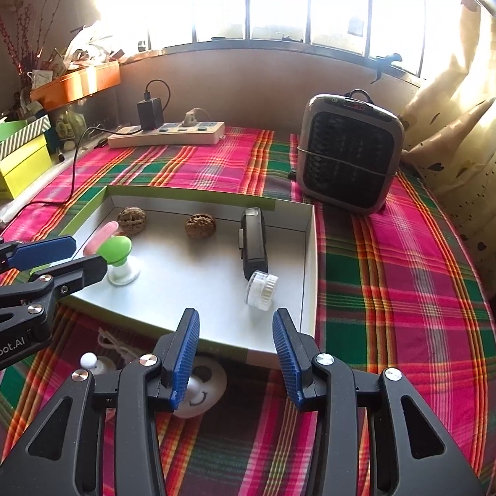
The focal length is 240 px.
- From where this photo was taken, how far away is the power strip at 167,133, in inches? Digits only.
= 15.6
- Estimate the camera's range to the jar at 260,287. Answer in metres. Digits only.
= 0.165
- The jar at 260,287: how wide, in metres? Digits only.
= 0.019
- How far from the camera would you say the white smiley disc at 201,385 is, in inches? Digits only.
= 4.8
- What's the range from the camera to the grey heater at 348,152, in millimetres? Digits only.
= 212
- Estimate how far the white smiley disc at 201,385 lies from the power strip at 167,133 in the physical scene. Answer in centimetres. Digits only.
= 43.0
